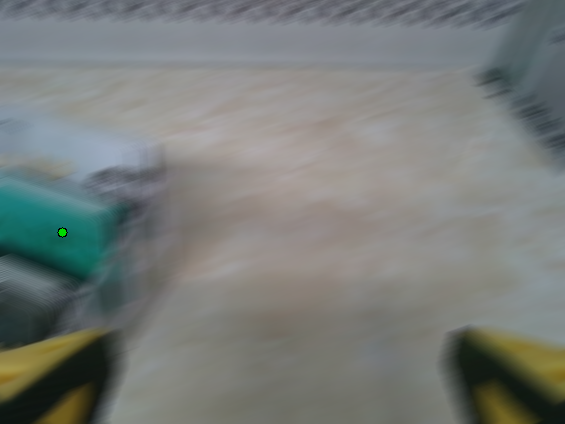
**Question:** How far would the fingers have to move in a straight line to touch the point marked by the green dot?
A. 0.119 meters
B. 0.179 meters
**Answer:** A.

